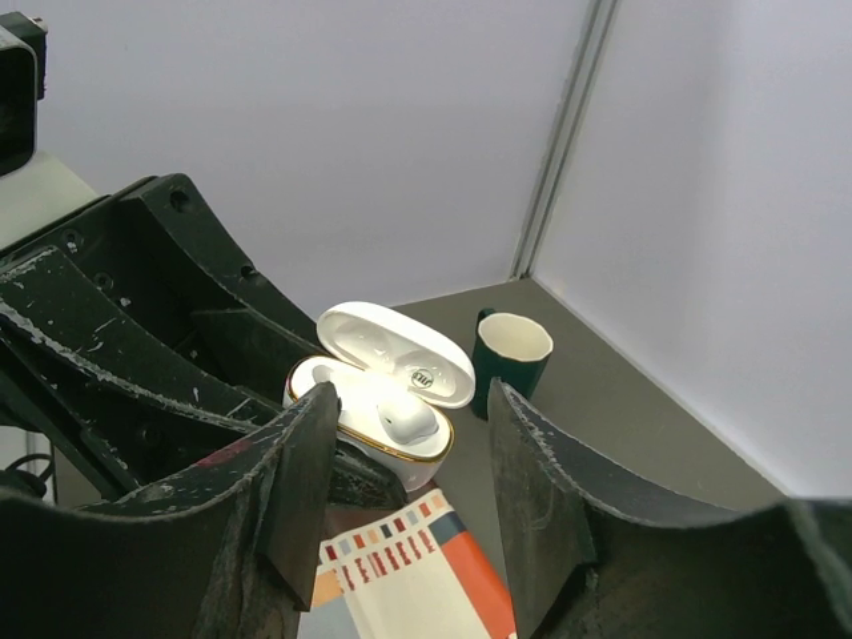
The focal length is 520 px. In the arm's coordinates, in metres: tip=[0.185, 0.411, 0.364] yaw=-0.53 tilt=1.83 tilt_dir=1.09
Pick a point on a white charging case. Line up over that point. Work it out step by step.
White charging case: at (386, 352)
Where the gripper would land: (409, 410)
Error right in the picture ≈ -0.008 m
Error up in the picture ≈ 0.018 m
Picture right, in the arm's axes = (cos(yaw), sin(yaw)) = (cos(-0.53), sin(-0.53)) = (0.863, -0.506)
Picture up, in the arm's axes = (-sin(yaw), cos(yaw)) = (0.506, 0.863)
Move = error right * picture right + error up * picture up = -0.008 * (0.863, -0.506) + 0.018 * (0.506, 0.863) = (0.002, 0.020) m
Goal = tip + move = (0.185, 0.411) + (0.002, 0.020) = (0.187, 0.431) m
Length of the move = sqrt(0.002^2 + 0.020^2) = 0.02010 m
Lined up already (within 0.02 m)? 0.02010 >= 0.02, so no
